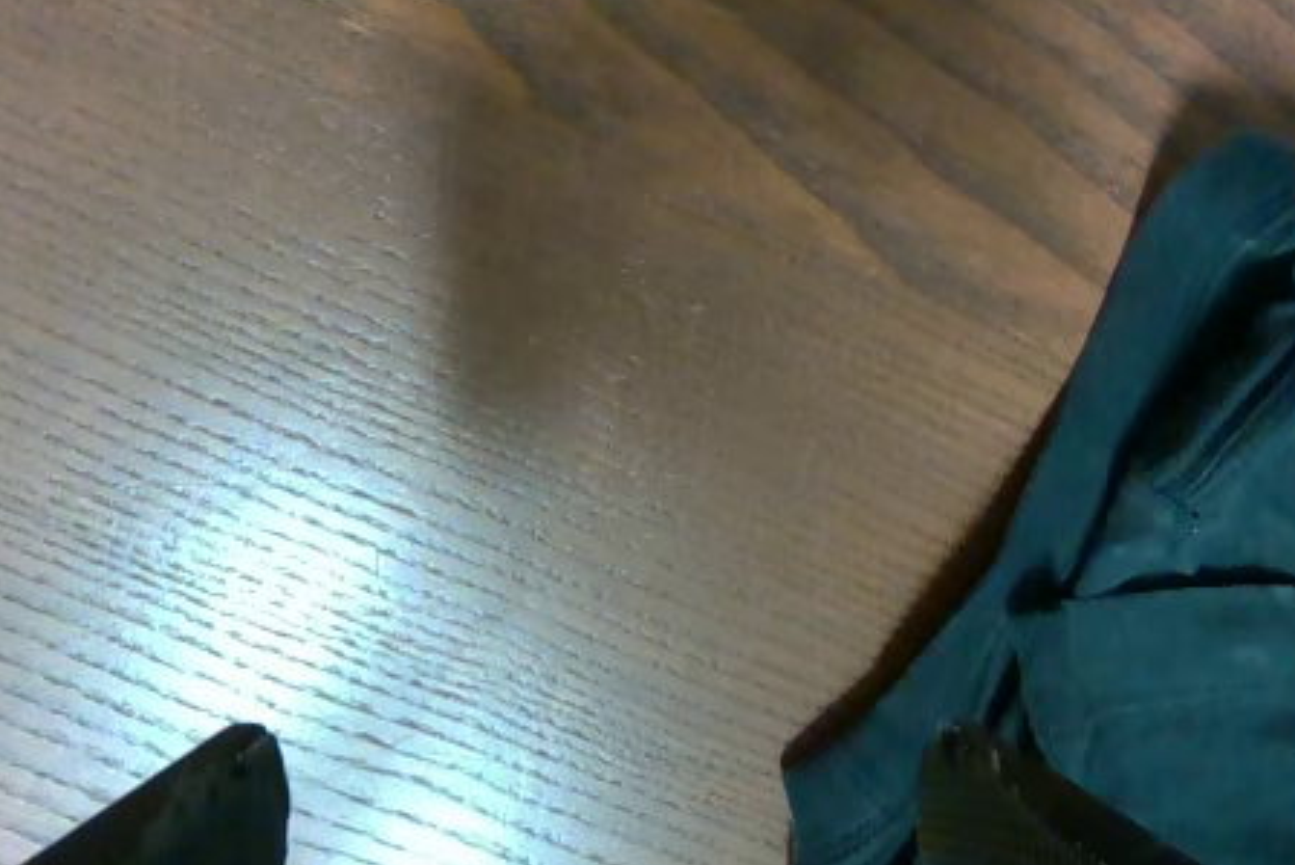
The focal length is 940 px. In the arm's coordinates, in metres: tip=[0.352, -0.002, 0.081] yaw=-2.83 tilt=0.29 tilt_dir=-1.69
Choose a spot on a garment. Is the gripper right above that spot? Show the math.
Garment: at (1229, 635)
Spot straight below the gripper: (541, 523)
Offset right in the picture ≈ 0.152 m
Offset up in the picture ≈ -0.030 m
Picture right, in the arm's axes = (cos(yaw), sin(yaw)) = (cos(-2.83), sin(-2.83)) = (-0.952, -0.307)
Picture up, in the arm's axes = (-sin(yaw), cos(yaw)) = (0.307, -0.952)
Move = offset right × picture right + offset up × picture up = 0.152 × (-0.952, -0.307) + (-0.030) × (0.307, -0.952) = (-0.154, -0.018) m
Target = tip + move = (0.352, -0.002) + (-0.154, -0.018) = (0.198, -0.020) m
Distance to move = √((-0.154)² + (-0.018)²) = 0.155 m
Lined up (within 0.02 m)? 0.155 ≥ 0.02, so no
